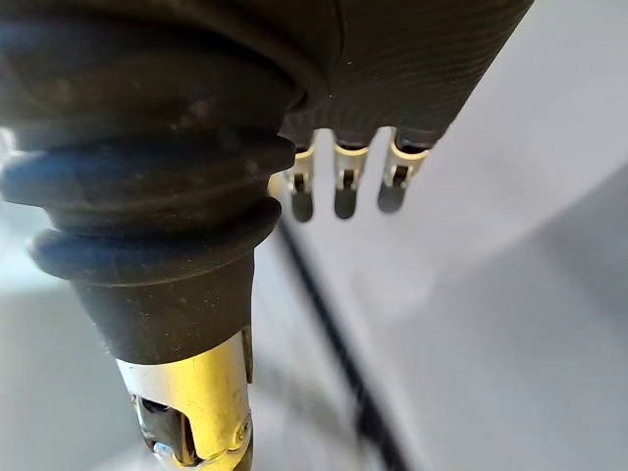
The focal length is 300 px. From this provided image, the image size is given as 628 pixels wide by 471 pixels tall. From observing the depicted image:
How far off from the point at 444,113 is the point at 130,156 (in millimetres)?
82

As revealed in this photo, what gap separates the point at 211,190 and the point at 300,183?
0.361 feet

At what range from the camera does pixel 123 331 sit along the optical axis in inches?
2.84

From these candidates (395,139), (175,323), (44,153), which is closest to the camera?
(44,153)

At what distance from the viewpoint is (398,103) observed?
0.271ft

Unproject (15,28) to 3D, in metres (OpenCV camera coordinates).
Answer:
(-0.040, -0.030, 0.040)

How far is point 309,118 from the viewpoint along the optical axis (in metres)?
0.10

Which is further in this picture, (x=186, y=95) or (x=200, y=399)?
(x=200, y=399)

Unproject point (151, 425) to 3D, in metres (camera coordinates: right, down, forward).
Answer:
(-0.044, 0.050, 0.084)

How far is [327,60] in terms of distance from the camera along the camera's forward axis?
0.06 metres

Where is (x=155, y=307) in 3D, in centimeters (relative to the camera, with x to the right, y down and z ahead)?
(-3.6, 1.4, 7.1)

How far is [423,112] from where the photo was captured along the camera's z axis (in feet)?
0.28

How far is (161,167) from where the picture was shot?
53 mm

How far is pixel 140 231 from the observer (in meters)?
0.06

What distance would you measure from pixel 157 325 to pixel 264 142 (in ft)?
0.17

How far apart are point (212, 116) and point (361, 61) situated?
35 millimetres

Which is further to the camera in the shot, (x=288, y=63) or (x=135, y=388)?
(x=135, y=388)

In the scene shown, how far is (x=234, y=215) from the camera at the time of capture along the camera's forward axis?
71 millimetres

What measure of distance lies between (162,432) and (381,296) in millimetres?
757

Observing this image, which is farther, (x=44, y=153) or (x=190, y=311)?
(x=190, y=311)

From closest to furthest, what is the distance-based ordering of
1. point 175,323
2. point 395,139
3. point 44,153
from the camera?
point 44,153
point 175,323
point 395,139

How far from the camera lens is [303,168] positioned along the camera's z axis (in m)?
0.15
